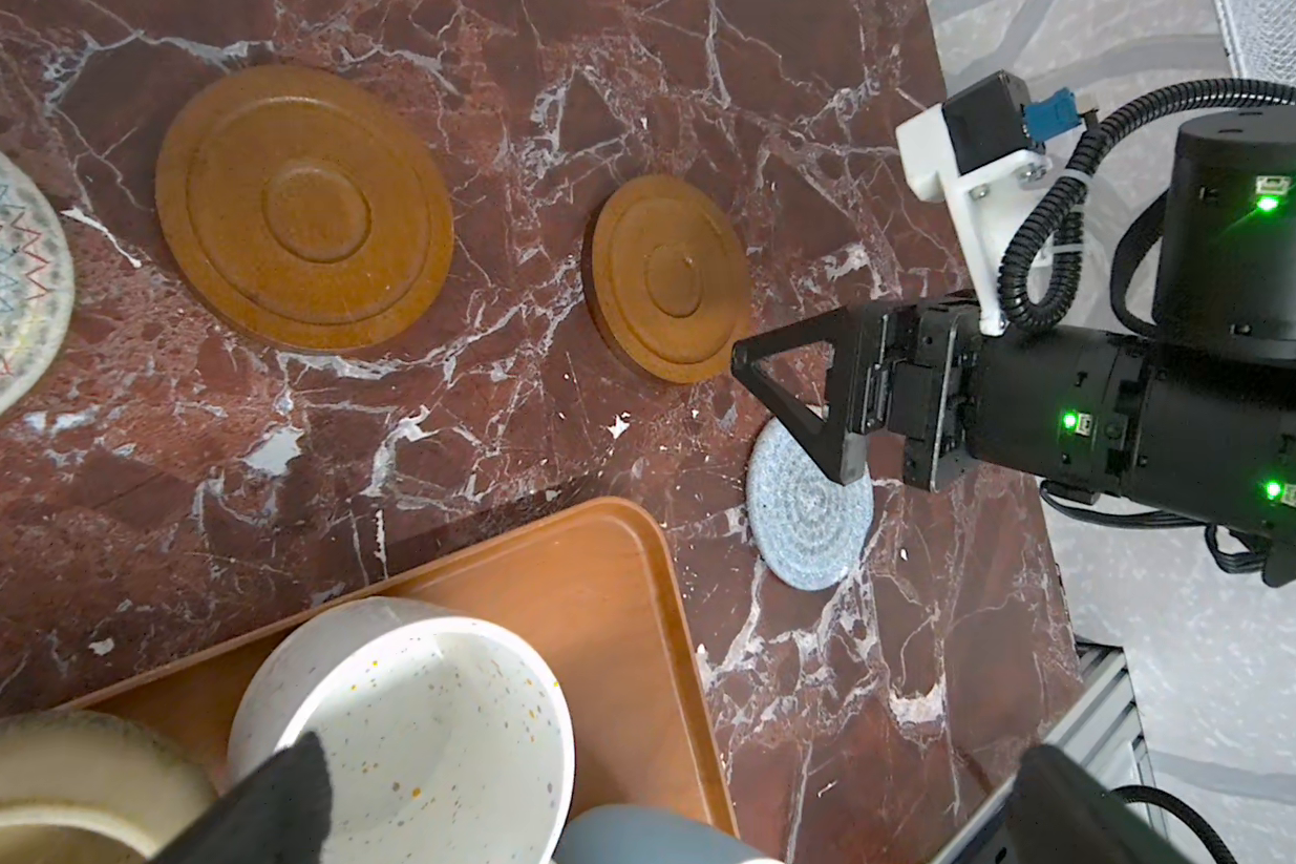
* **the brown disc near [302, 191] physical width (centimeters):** 10.6
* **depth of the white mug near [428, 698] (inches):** 11.2
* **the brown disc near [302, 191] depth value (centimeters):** 28.6
